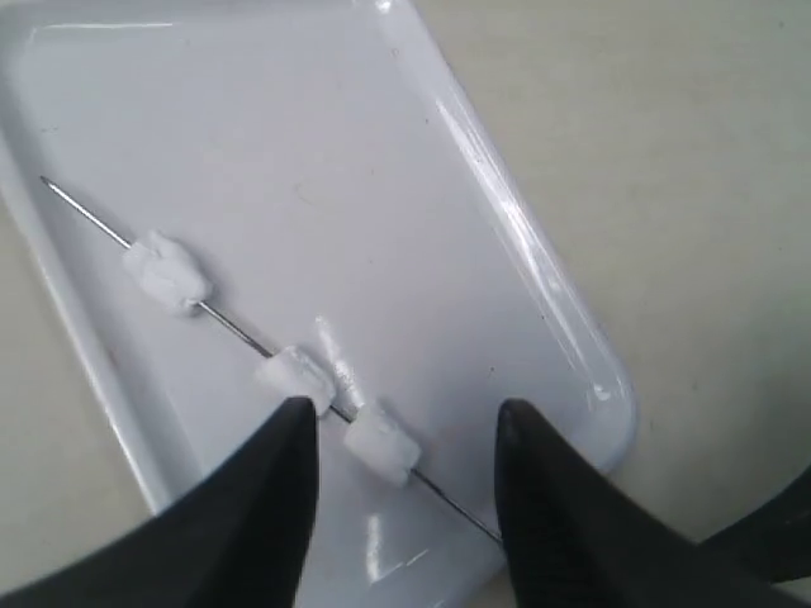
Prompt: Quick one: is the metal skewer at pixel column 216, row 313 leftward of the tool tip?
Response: yep

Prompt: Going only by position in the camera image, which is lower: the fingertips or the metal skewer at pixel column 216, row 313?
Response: the fingertips

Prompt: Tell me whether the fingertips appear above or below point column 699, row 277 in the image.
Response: below

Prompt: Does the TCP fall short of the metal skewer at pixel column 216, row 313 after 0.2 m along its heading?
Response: nope

